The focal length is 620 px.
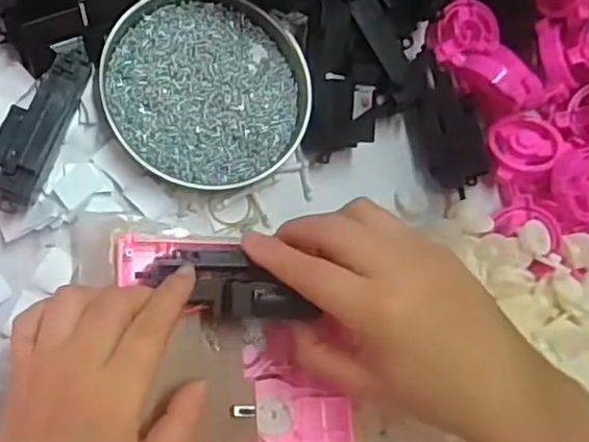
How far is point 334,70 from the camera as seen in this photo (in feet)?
1.369

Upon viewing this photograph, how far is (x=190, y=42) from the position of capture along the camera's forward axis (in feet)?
1.304

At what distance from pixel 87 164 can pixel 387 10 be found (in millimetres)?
227

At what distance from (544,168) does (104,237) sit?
302 mm

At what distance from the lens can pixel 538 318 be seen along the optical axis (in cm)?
45.8

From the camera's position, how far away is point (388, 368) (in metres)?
0.306

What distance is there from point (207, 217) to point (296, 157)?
76mm

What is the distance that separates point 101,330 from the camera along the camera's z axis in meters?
0.292

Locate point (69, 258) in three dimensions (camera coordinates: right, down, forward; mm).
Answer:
(-141, 23, 368)

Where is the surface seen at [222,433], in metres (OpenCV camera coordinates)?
(-0.042, 0.118, 0.346)

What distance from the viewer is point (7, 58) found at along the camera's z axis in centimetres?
37.8

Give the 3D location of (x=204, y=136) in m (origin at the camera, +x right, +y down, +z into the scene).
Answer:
(-0.061, -0.055, 0.404)

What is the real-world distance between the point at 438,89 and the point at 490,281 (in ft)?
0.436

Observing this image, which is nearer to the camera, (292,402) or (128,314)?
(128,314)

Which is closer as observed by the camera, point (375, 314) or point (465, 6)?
point (375, 314)

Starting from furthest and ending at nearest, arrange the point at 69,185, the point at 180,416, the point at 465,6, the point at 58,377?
1. the point at 465,6
2. the point at 69,185
3. the point at 180,416
4. the point at 58,377

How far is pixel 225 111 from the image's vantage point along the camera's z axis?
40.8cm

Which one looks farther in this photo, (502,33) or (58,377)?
(502,33)

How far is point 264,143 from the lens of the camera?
0.414 meters

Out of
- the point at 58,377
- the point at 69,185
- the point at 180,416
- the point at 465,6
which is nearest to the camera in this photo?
the point at 58,377

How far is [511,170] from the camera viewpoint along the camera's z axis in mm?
476

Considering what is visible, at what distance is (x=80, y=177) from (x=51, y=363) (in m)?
0.133

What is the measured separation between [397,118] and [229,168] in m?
0.135
